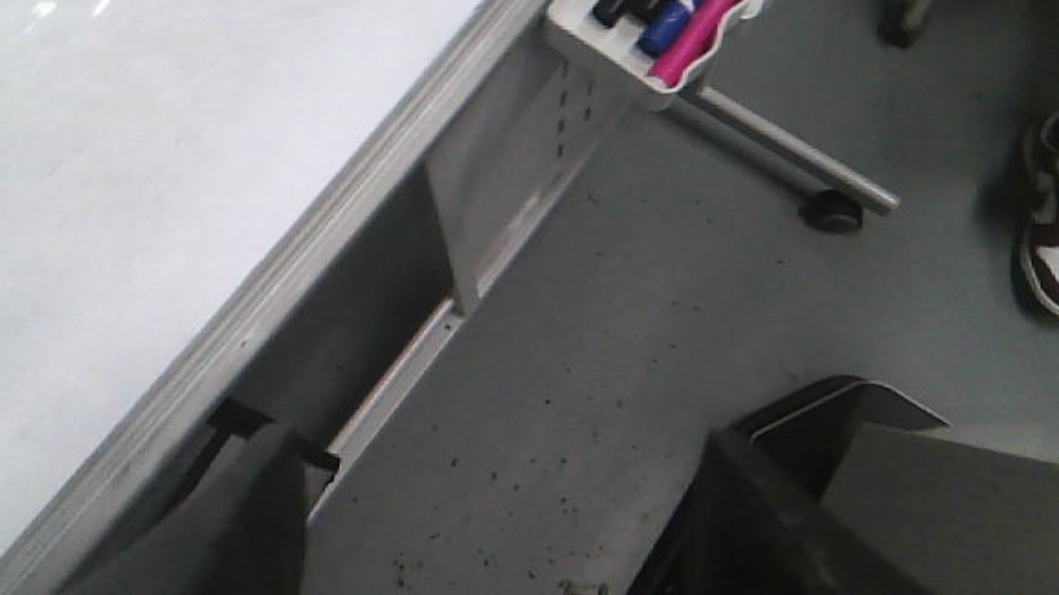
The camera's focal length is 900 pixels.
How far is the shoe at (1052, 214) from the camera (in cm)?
110.6
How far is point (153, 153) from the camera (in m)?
0.254
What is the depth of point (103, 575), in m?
0.077
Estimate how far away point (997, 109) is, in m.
1.210
